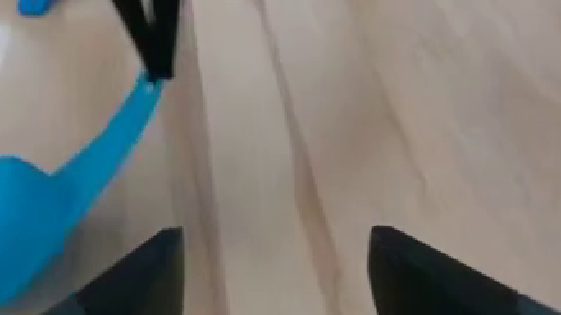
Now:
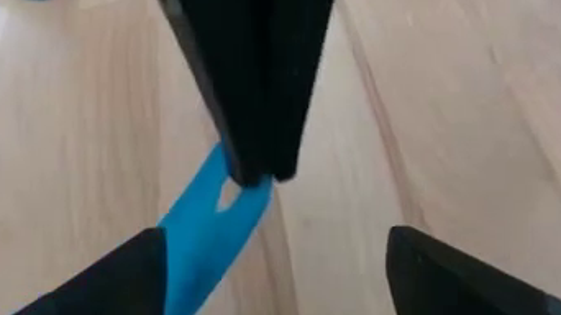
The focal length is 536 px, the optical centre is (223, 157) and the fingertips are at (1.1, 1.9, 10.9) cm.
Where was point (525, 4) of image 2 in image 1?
[395, 10]
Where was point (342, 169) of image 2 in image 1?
[254, 129]
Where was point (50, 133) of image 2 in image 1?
[44, 113]
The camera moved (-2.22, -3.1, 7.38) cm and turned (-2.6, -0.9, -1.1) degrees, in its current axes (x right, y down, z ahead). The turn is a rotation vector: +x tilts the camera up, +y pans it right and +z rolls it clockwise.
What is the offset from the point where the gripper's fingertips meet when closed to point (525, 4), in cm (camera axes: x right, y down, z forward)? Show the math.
Match in image 1: (395, 10)
Lens distortion: small
Without the rotation = (395, 10) rotated by (2.6, 0.9, 1.1) degrees = (410, -14)
Shift in x = 410 - 525 = -115 px
Pixels from centre = 410 - 223 = 187 px
Depth = (focal length × move right - pixels from centre × move ahead) / shift = (536 × (-2.22) - 187 × 7.38) / (-115) = (-1189.92 - 1380.06) / (-115) = -2569.98 / (-115) = 22.3 cm
Right of the camera = (x - centre x) × depth / focal length = (525 - 223) × 22.3 / 536 = 12.6 cm
Down from the camera = (y - centre y) × depth / focal length = (4 - 157) × 22.3 / 536 = -6.4 cm
From the fingertips = (right, down, depth) - fingertips = (12.6, -6.4, 22.3) - (1.1, 1.9, 10.9) = (11.5, -8.3, 11.4) cm
Between the fingers? no
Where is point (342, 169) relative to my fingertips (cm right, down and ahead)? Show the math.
Match in image 1: (254, 129)
Lens distortion: small
Without the rotation = (254, 129) rotated by (2.6, 0.9, 1.1) degrees = (263, 105)
Shift in x = 263 - 342 = -79 px
Pixels from centre = 263 - 223 = 40 px
Depth = (focal length × move right - pixels from centre × move ahead) / shift = (536 × (-2.22) - 40 × 7.38) / (-79) = (-1189.92 - 295.2) / (-79) = -1485.12 / (-79) = 18.8 cm
Right of the camera = (x - centre x) × depth / focal length = (342 - 223) × 18.8 / 536 = 4.2 cm
Down from the camera = (y - centre y) × depth / focal length = (169 - 157) × 18.8 / 536 = 0.4 cm
From the fingertips = (right, down, depth) - fingertips = (4.2, 0.4, 18.8) - (1.1, 1.9, 10.9) = (3.1, -1.5, 7.9) cm
Between the fingers? no
